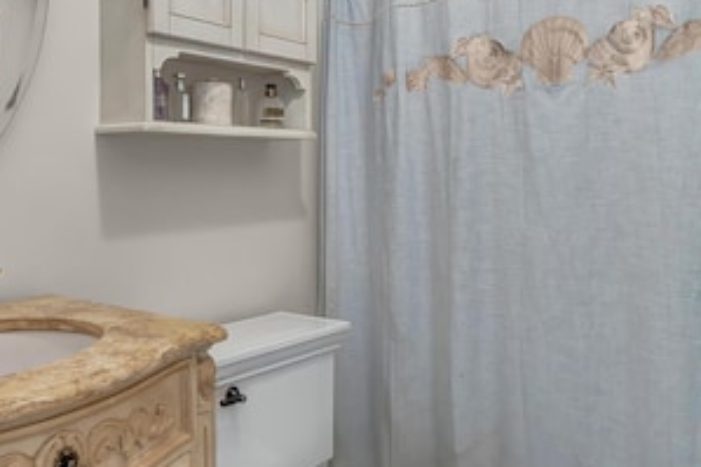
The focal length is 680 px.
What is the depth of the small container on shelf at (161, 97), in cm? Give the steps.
Opposite edges: (159, 68), (159, 121)
True span ≈ 11.7 cm
Span in the image = 121 - 68 = 53 px
Distance from the camera = focal length * true span / span in the image = 680 * 11.7 / 53 = 150.1 cm
